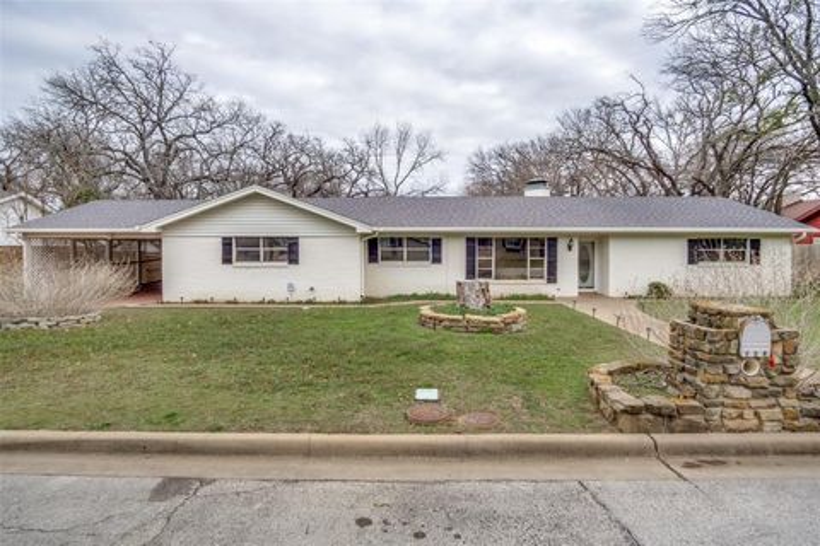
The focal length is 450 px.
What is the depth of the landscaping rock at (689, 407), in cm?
397.9
